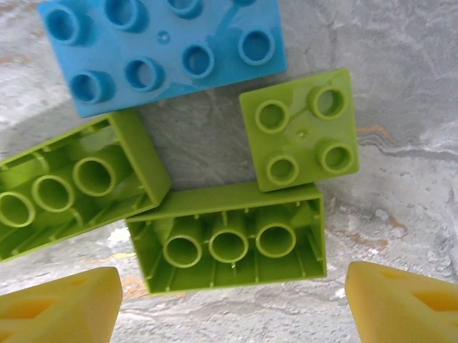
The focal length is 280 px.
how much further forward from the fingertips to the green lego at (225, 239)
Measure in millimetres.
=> Still 11 millimetres.
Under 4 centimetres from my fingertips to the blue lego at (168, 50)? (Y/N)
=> N
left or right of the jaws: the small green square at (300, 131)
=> Looks like right.
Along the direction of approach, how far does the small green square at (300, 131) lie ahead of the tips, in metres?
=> 0.01 metres or so.
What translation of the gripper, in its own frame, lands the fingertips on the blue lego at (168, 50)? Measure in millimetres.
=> Move 18 millimetres left, 69 millimetres up and 14 millimetres forward.
